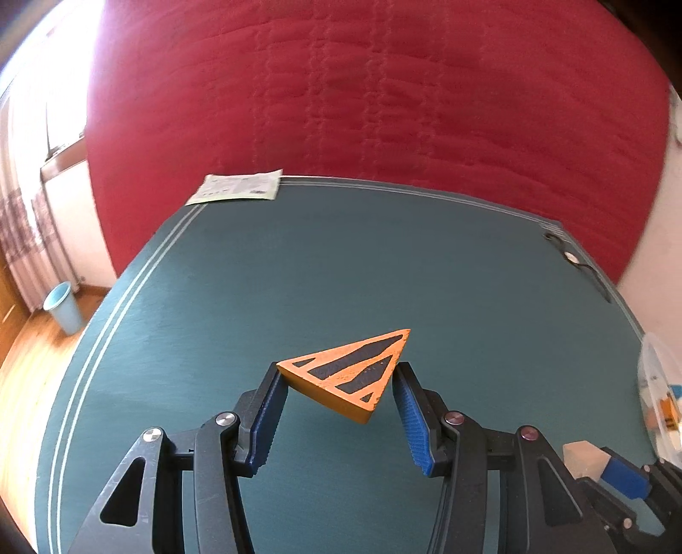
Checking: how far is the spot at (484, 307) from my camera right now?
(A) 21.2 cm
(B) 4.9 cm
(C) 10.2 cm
(A)
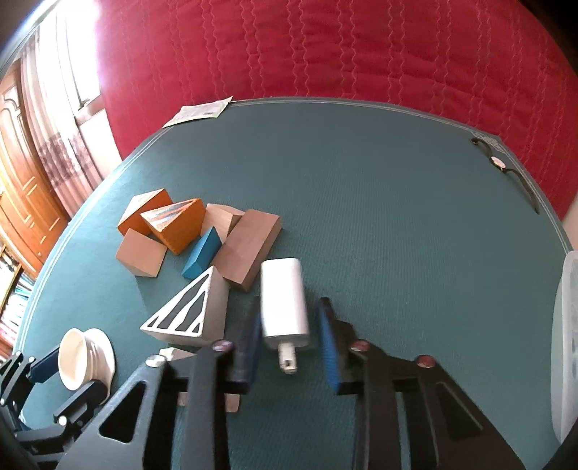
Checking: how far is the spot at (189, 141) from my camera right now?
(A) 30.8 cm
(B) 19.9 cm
(A)
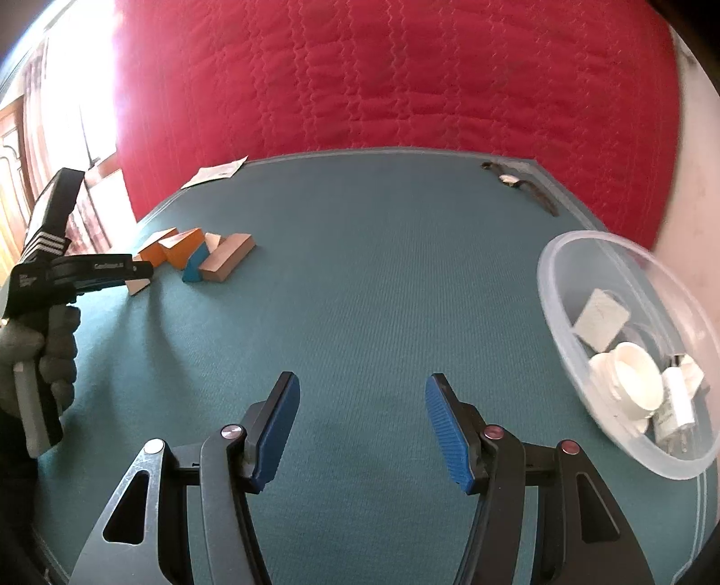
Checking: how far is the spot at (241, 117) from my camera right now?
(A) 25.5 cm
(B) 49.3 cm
(B)
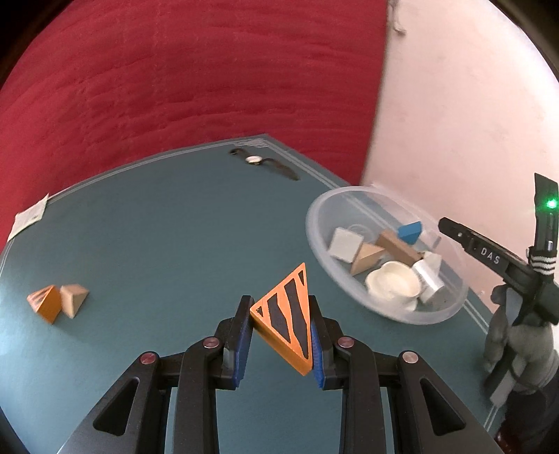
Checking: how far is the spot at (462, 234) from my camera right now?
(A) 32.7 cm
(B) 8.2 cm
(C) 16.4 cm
(C)
